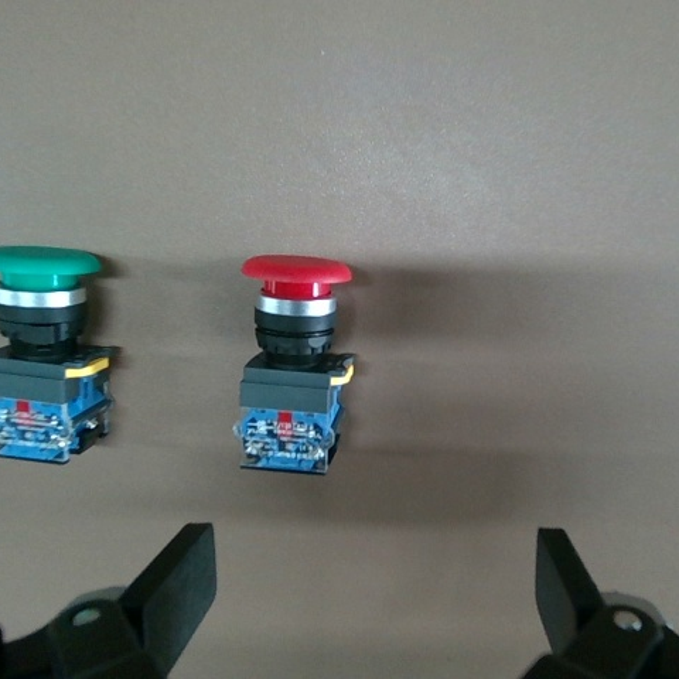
how much distance between gripper fingers and the green-capped button at pixel (x=27, y=268)
Answer:
15.0 centimetres
